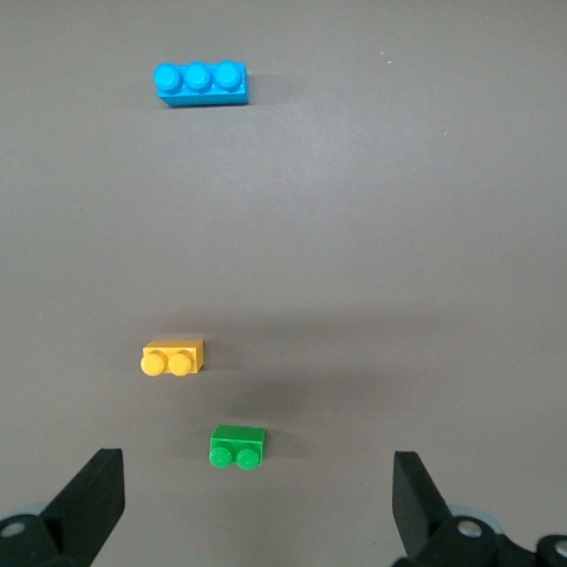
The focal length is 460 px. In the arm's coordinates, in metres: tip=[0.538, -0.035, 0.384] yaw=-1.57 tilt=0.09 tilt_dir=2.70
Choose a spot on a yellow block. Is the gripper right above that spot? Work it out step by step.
Yellow block: pixel (173, 357)
Where the gripper would land: (294, 283)
Gap right in the image ≈ -0.137 m
Gap up in the image ≈ -0.073 m
Image right, in the arm's axes = (cos(yaw), sin(yaw)) = (cos(-1.57), sin(-1.57)) = (0.001, -1.000)
Image up, in the arm's axes = (-sin(yaw), cos(yaw)) = (1.000, 0.001)
Move = gap right × image right + gap up × image up = -0.137 × (0.001, -1.000) + (-0.073) × (1.000, 0.001) = (-0.073, 0.137) m
Goal = tip + move = (0.538, -0.035) + (-0.073, 0.137) = (0.465, 0.102) m
Length of the move = √((-0.073)² + 0.137²) = 0.155 m
Lined up (within 0.02 m)? 0.155 ≥ 0.02, so no
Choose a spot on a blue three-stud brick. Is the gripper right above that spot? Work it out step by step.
Blue three-stud brick: pixel (201, 83)
Where the gripper would land: (294, 283)
Gap right in the image ≈ -0.091 m
Gap up in the image ≈ 0.220 m
Image right, in the arm's axes = (cos(yaw), sin(yaw)) = (cos(-1.57), sin(-1.57)) = (0.001, -1.000)
Image up, in the arm's axes = (-sin(yaw), cos(yaw)) = (1.000, 0.001)
Move = gap right × image right + gap up × image up = -0.091 × (0.001, -1.000) + 0.220 × (1.000, 0.001) = (0.220, 0.091) m
Goal = tip + move = (0.538, -0.035) + (0.220, 0.091) = (0.758, 0.056) m
Length of the move = √(0.220² + 0.091²) = 0.238 m
Lined up (within 0.02 m)? 0.238 ≥ 0.02, so no
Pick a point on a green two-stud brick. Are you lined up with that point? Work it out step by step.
Green two-stud brick: pixel (238, 447)
Where the gripper would land: (294, 283)
Gap right in the image ≈ -0.069 m
Gap up in the image ≈ -0.185 m
Image right, in the arm's axes = (cos(yaw), sin(yaw)) = (cos(-1.57), sin(-1.57)) = (0.001, -1.000)
Image up, in the arm's axes = (-sin(yaw), cos(yaw)) = (1.000, 0.001)
Move = gap right × image right + gap up × image up = -0.069 × (0.001, -1.000) + (-0.185) × (1.000, 0.001) = (-0.185, 0.069) m
Goal = tip + move = (0.538, -0.035) + (-0.185, 0.069) = (0.353, 0.034) m
Length of the move = √((-0.185)² + 0.069²) = 0.197 m
Lined up (within 0.02 m)? 0.197 ≥ 0.02, so no
